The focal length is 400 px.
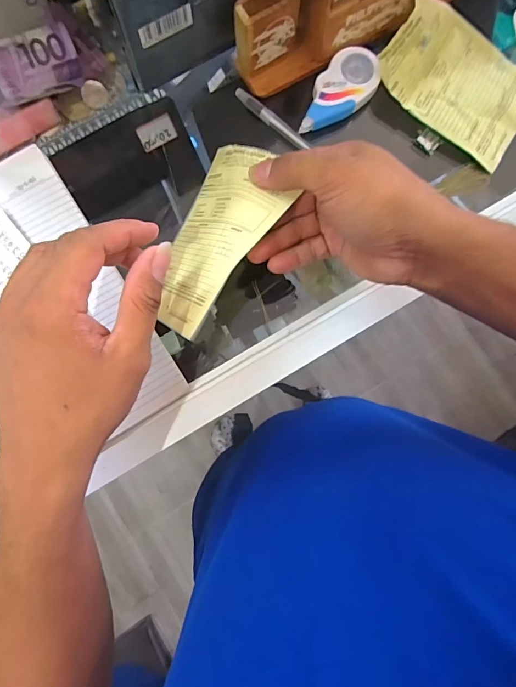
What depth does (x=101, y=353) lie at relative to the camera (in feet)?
0.683

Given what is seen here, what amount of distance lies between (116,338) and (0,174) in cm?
23.8

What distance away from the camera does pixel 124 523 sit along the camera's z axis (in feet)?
4.250

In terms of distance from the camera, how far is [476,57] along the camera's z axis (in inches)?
14.67

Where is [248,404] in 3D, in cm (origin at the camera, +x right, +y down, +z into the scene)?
(-3.4, 21.1, 138.4)

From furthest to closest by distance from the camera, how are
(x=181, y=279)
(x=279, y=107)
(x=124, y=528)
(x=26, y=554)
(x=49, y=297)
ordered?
(x=124, y=528)
(x=279, y=107)
(x=181, y=279)
(x=26, y=554)
(x=49, y=297)

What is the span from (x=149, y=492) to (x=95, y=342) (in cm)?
124.9

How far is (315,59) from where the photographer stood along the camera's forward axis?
1.204ft

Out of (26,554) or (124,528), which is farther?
(124,528)

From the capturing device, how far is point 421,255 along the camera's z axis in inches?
9.76

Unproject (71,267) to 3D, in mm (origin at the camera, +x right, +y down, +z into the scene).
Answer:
(-94, -38, 203)

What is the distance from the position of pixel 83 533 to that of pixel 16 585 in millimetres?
41

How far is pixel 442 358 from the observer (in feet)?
4.408

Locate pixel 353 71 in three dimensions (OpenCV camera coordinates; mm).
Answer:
(84, -241, 360)

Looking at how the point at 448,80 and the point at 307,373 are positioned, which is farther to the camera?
the point at 307,373

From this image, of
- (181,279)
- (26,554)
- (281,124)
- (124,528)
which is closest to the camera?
(26,554)

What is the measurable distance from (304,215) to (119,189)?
0.858 ft

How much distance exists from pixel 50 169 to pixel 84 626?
355 millimetres

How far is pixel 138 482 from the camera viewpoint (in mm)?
1315

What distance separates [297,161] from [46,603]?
1.010ft

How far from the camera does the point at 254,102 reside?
0.362 metres

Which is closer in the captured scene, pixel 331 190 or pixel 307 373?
pixel 331 190

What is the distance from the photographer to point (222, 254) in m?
0.270
